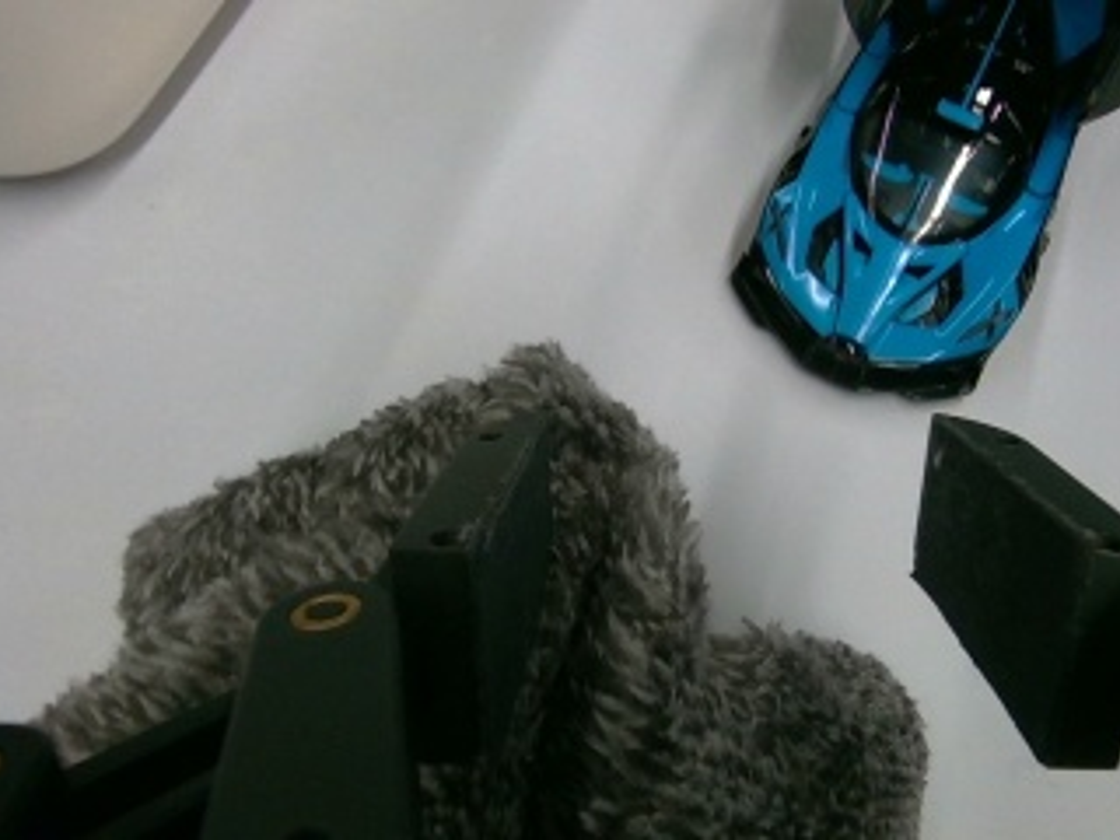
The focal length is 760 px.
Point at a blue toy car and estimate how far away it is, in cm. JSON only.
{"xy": [887, 271], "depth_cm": 18.2}
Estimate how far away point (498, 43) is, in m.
0.224
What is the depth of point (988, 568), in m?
0.088
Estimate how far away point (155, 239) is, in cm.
18.9
